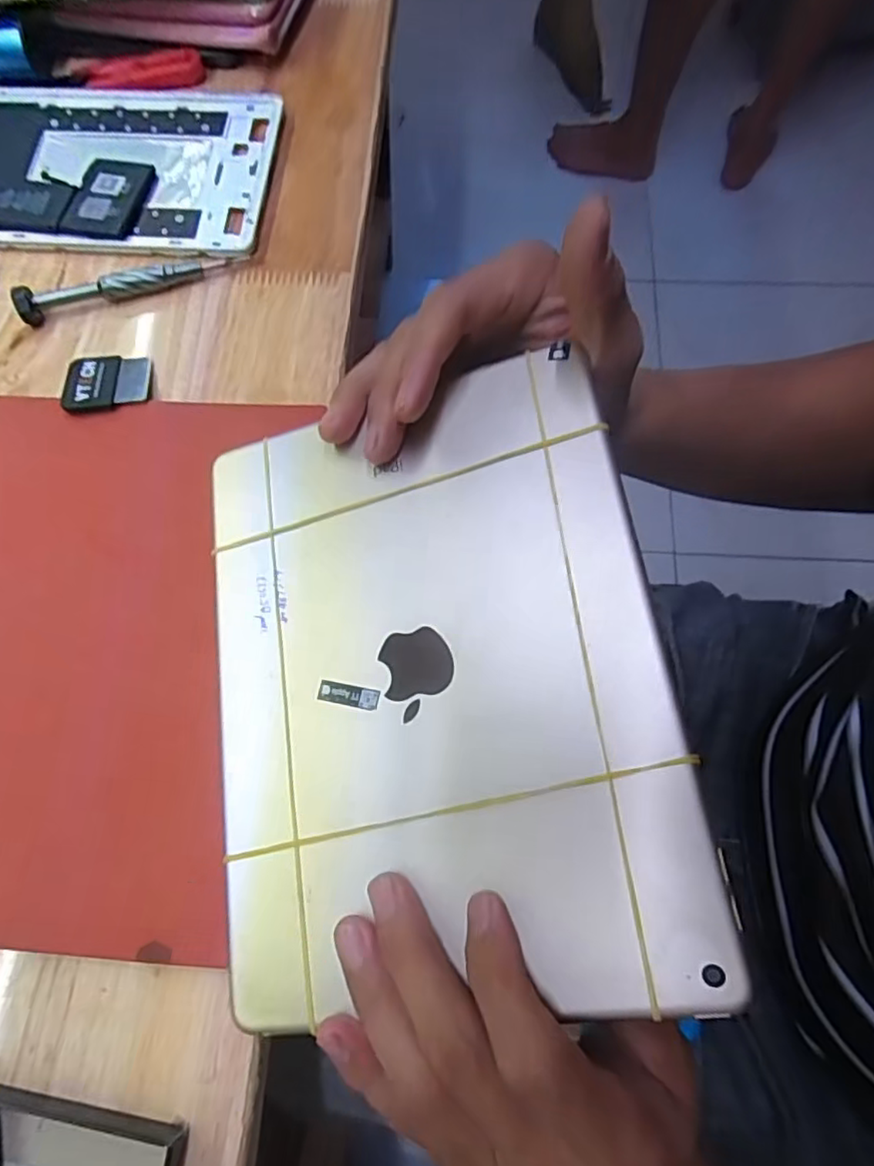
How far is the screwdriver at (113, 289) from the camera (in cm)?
32.7
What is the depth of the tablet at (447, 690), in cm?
22.6
